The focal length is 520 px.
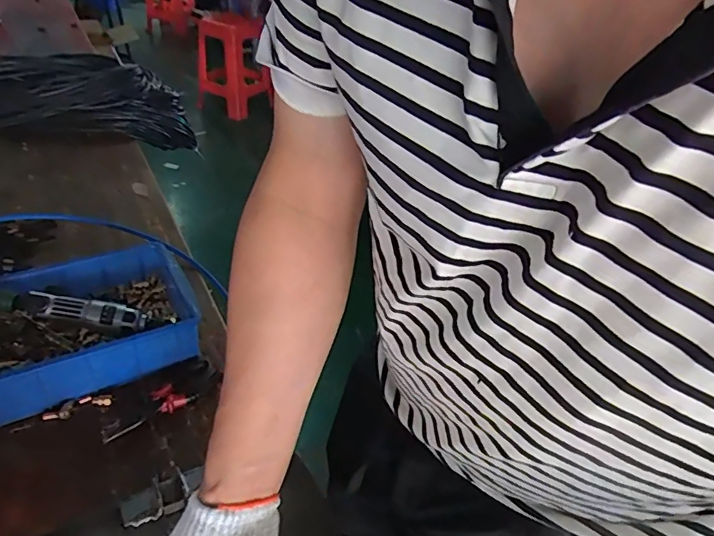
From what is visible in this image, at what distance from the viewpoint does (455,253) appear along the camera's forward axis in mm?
257

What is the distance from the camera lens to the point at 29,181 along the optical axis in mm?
1064

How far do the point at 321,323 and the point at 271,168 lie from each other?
12.9 cm

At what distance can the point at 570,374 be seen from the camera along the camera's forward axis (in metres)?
0.232

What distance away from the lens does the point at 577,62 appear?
197mm

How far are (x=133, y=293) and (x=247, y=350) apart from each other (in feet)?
1.527

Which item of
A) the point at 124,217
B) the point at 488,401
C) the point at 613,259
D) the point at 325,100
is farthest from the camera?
the point at 124,217

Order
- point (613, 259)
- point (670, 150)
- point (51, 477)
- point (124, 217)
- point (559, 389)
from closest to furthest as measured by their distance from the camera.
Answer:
point (670, 150), point (613, 259), point (559, 389), point (51, 477), point (124, 217)

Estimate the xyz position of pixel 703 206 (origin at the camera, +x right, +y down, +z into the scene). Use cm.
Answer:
(10.9, -1.9, 16.6)

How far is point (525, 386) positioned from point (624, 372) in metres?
0.059

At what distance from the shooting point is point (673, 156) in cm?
16.7

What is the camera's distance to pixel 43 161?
1.101 metres

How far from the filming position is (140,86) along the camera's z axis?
1392mm

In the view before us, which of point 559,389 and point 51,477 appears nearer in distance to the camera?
point 559,389

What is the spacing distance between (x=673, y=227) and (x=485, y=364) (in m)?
0.127

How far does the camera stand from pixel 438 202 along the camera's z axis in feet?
0.806

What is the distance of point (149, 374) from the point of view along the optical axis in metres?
0.673

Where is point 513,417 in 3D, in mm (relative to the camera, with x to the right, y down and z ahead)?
(85, 81, 282)

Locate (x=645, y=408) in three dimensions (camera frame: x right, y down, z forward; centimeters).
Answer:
(11.7, 5.7, 21.2)

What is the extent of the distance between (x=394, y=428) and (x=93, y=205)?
83.1cm

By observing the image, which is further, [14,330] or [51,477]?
[14,330]

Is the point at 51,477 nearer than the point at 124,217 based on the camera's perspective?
Yes

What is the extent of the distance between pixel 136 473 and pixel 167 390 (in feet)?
0.354
